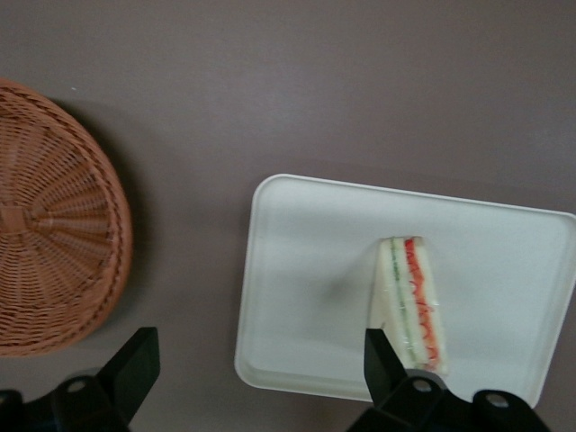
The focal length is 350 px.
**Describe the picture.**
A sandwich with red and green filling lies on a white tray, beside a round woven basket on a grey-brown surface, with black gripper fingers at the bottom edge.

**Estimate the distance between the camera and pixel x=394, y=77. Measure in metres.**
0.367 m.

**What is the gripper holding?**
Nothing, its jaws are open

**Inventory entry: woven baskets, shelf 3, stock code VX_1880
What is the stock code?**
The stock code is VX_1880.

**What depth does the camera see pixel x=527, y=113 at? Measure in metres.**
0.372 m.

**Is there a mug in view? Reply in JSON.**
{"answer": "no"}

**Depth of the brown desk near x=314, y=98 from the viewer? Measure in metres.**
0.372 m.

**Give me the range from the camera to pixel x=416, y=126. Measure in metres.**
0.376 m.

